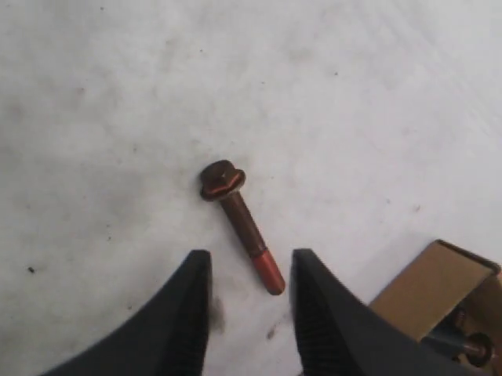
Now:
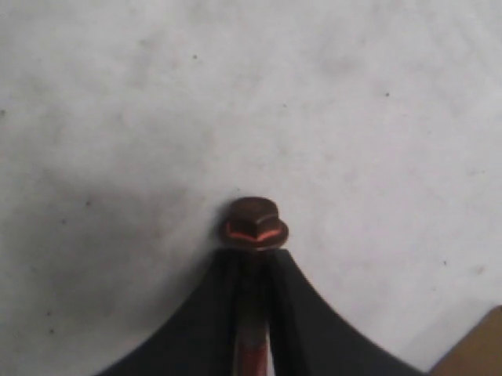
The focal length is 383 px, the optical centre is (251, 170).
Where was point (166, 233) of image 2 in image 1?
[185, 171]
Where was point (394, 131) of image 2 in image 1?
[343, 100]
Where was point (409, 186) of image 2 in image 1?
[356, 141]
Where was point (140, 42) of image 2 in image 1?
[166, 42]
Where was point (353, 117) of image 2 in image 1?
[312, 91]
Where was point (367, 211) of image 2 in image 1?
[326, 159]
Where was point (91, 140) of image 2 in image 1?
[136, 107]
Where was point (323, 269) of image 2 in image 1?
[296, 201]
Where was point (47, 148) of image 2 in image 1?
[109, 112]
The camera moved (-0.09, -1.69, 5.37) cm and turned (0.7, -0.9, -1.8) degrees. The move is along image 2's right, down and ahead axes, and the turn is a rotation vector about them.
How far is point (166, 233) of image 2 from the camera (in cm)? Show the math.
In image 1: (185, 171)
Lens distortion: small
Corrected for the turn = (185, 171) rotated by (-0.7, 0.9, 1.8) degrees = (191, 174)
Disparity in y = 174 − 233 = -59 px
Pixels from centre = 174 − 170 = 4 px
Depth = (focal length × move down − pixels from centre × move ahead) ÷ disparity = (383 × (-1.69) − 4 × 5.37) ÷ (-59) = (-647.27 − 21.48) ÷ (-59) = -668.75 ÷ (-59) = 11.3 cm
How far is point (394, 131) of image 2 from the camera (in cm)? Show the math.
In image 1: (343, 100)
Lens distortion: small
Corrected for the turn = (343, 100) rotated by (-0.7, 0.9, 1.8) degrees = (351, 108)
Disparity in x = 351 − 394 = -43 px
Pixels from centre = 351 − 251 = 100 px
Depth = (focal length × move right − pixels from centre × move ahead) ÷ disparity = (383 × (-0.09) − 100 × 5.37) ÷ (-43) = (-34.47 − 537) ÷ (-43) = -571.47 ÷ (-43) = 13.3 cm
